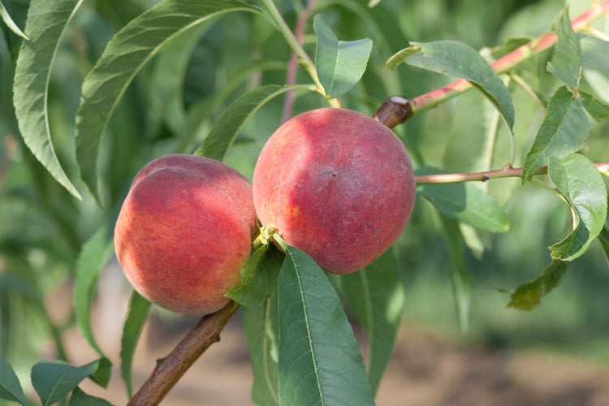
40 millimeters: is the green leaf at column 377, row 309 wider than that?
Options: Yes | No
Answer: No
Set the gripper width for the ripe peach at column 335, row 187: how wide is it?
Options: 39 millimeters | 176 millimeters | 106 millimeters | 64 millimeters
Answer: 64 millimeters
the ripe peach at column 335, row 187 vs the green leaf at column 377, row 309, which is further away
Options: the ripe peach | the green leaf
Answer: the green leaf
